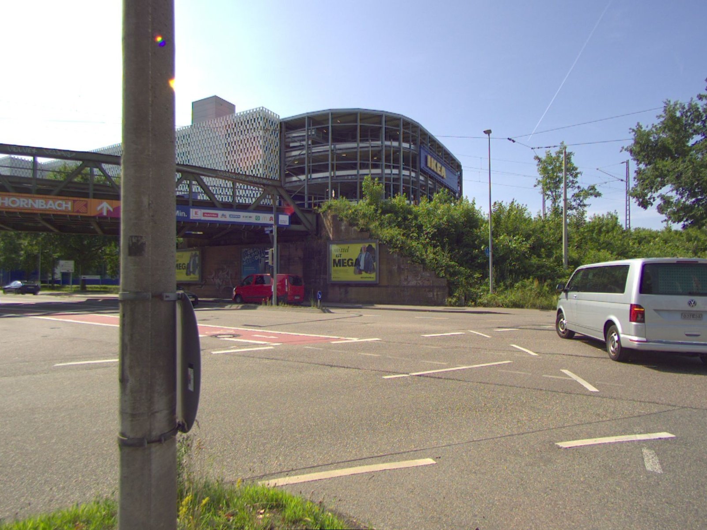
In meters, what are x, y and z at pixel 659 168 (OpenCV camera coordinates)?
(27.59, -8.41, 40.66)

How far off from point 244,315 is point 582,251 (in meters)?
23.3

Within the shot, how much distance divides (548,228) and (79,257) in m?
53.7

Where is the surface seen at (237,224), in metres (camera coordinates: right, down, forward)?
(-8.05, -2.69, 29.93)

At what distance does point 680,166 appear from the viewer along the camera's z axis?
39181 millimetres

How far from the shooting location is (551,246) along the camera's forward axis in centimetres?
2975

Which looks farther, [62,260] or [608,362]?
[62,260]

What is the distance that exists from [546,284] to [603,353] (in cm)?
1867

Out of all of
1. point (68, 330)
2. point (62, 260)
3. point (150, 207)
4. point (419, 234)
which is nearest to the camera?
point (150, 207)

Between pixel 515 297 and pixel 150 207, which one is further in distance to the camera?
pixel 515 297

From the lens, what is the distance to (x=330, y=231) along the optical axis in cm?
3092

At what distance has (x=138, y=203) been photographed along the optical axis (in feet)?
5.53

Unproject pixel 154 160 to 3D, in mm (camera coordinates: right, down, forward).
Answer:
(-812, -410, 1740)

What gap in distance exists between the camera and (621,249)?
33.8m

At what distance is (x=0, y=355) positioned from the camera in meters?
8.36

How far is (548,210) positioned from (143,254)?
44.7m

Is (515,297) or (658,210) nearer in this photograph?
(515,297)

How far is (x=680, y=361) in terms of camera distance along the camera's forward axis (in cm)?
842

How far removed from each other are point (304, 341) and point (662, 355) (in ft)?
25.1

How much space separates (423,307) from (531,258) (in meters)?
9.26

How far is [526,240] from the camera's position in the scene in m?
28.4

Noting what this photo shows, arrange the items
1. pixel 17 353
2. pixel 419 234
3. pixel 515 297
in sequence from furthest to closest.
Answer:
pixel 419 234 > pixel 515 297 > pixel 17 353

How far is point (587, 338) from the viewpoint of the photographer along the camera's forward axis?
37.3 ft
